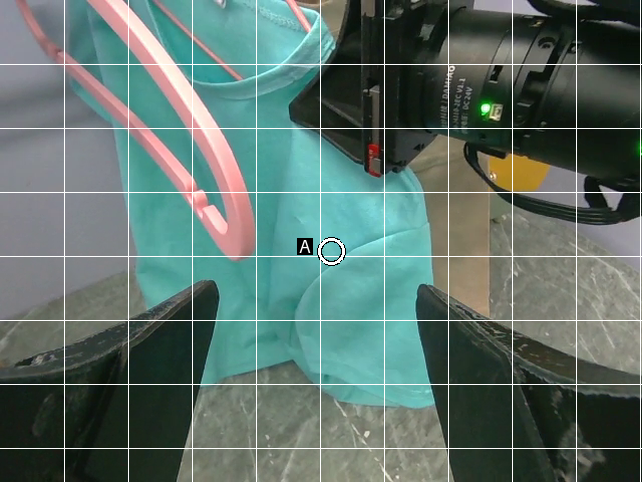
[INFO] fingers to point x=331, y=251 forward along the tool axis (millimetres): 104
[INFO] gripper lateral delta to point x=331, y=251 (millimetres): 6 right
